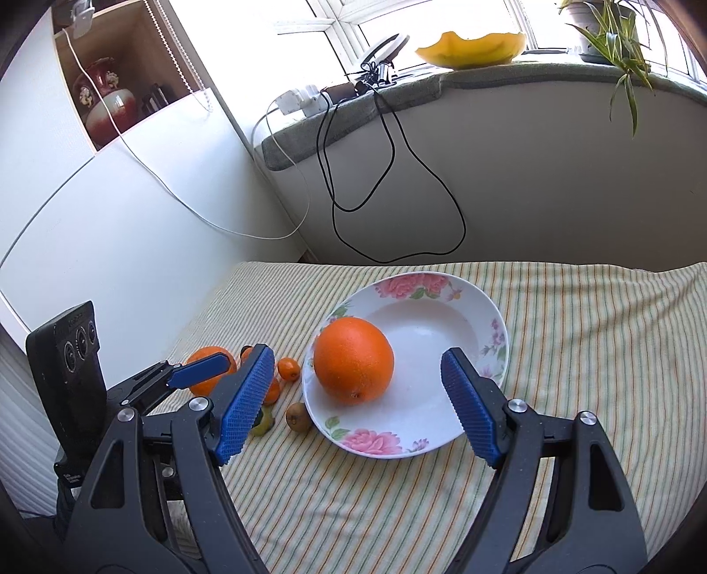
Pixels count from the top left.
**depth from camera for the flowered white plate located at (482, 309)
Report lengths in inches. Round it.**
approx. 8 inches

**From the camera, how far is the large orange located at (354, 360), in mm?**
approx. 187 millimetres

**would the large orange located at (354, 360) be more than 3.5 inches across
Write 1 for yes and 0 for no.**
0

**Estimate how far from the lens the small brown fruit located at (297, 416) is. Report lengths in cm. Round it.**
approx. 22 centimetres

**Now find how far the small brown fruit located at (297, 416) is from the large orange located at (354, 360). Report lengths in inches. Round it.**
approx. 3 inches

